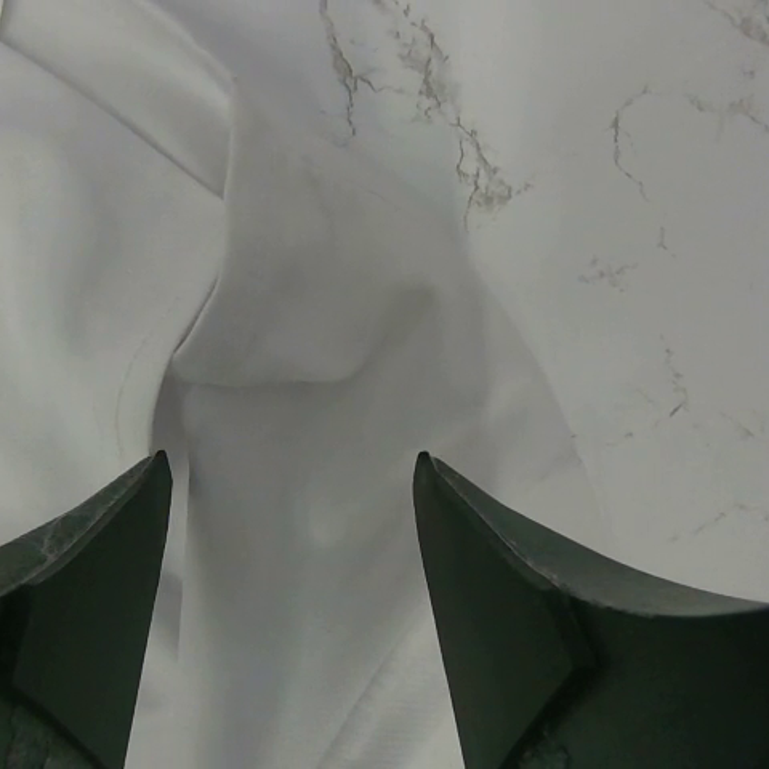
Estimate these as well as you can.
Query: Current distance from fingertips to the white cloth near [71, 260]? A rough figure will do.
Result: Approx. 9 centimeters.
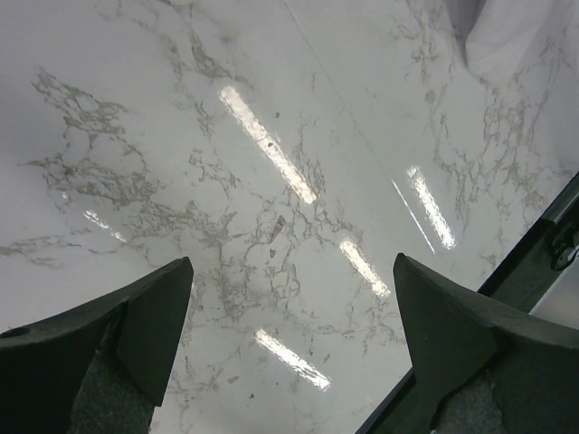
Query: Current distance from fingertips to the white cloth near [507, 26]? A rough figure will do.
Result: Approx. 34 centimeters.
